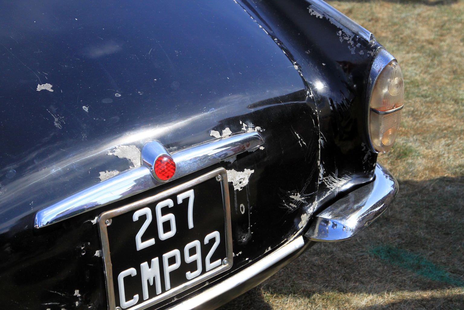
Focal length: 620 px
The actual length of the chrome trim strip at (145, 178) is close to 0.44 m.
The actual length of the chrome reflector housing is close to 0.22 m.
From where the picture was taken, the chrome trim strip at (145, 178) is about 1.14 m away.
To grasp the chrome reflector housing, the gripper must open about 0.08 m.
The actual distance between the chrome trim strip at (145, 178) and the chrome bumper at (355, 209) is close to 0.52 m.
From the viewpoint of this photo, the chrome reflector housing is 1.39 m away.
